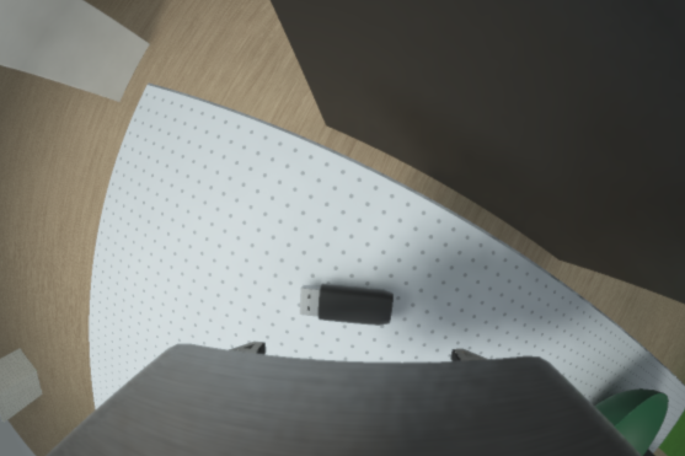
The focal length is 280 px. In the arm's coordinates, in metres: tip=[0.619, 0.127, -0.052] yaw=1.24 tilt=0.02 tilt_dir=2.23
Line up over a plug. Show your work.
Plug: at (347, 304)
Spot straight below the gripper: (359, 321)
Error right in the image ≈ -0.007 m
Error up in the image ≈ 0.014 m
Image right, in the arm's axes = (cos(yaw), sin(yaw)) = (cos(1.24), sin(1.24)) = (0.325, 0.946)
Image up, in the arm's axes = (-sin(yaw), cos(yaw)) = (-0.946, 0.325)
Move = error right × image right + error up × image up = -0.007 × (0.325, 0.946) + 0.014 × (-0.946, 0.325) = (-0.016, -0.002) m
Goal = tip + move = (0.619, 0.127) + (-0.016, -0.002) = (0.603, 0.125) m
Distance to move = √((-0.016)² + (-0.002)²) = 0.016 m
Lined up already (within 0.02 m)? 0.016 < 0.02, so yes
